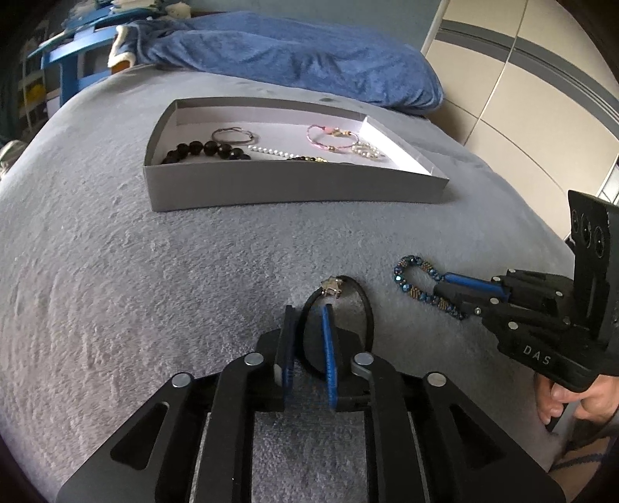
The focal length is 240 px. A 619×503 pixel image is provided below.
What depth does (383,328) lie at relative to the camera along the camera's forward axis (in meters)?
0.124

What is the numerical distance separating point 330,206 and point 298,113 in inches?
7.67

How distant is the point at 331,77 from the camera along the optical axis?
0.710m

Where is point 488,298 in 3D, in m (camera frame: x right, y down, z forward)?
(0.123, 0.030, 0.129)

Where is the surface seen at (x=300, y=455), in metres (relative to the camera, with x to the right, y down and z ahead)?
(-0.004, 0.081, 0.071)

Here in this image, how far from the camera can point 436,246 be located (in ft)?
0.637

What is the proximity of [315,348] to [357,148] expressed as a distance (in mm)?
264

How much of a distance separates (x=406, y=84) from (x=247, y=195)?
3.176 feet

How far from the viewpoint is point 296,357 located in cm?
10.3

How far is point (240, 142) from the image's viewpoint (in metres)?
0.229

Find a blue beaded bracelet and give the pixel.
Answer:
[406, 271]

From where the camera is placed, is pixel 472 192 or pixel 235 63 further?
pixel 235 63

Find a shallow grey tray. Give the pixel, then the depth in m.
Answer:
(293,185), 0.163 m

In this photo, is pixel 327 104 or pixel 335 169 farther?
pixel 327 104

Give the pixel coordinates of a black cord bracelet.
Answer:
[368,309]

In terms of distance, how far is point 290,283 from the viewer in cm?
12.9

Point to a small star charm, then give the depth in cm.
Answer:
(332, 286), 13.3 cm

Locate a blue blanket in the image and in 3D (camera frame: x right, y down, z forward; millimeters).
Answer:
(309, 58), at (1, -733, 663)

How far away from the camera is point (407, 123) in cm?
65.4

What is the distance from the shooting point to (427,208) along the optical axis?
0.789ft

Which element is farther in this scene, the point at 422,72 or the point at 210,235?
the point at 422,72
